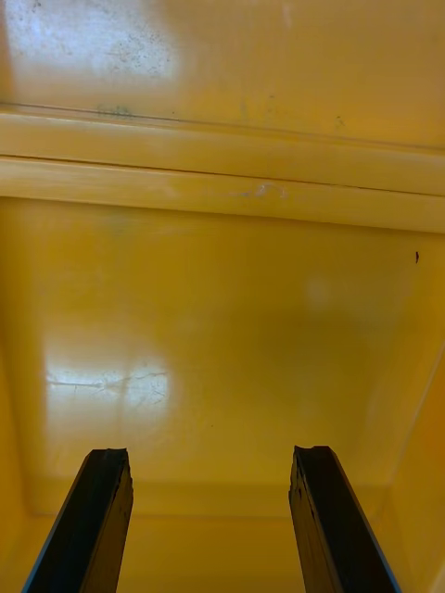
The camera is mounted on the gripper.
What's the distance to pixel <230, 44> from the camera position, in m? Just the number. 0.180
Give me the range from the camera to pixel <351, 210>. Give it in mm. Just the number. 151
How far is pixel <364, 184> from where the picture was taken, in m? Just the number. 0.148
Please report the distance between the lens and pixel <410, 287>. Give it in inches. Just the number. 9.2
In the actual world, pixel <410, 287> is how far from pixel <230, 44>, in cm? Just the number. 17.9
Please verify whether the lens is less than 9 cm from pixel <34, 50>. No
